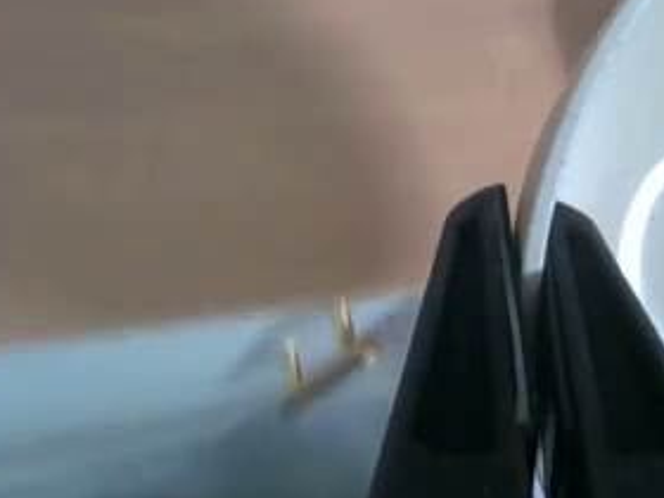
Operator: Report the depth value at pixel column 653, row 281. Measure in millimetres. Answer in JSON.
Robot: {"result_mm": 156}
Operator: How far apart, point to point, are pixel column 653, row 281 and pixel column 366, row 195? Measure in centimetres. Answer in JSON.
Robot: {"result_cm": 13.0}
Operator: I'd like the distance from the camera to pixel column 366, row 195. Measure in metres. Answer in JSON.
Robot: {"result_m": 0.271}
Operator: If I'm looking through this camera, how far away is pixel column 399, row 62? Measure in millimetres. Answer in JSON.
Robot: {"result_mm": 292}
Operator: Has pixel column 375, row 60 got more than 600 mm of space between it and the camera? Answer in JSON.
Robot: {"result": false}
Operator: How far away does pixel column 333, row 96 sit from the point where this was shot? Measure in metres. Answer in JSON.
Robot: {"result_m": 0.279}
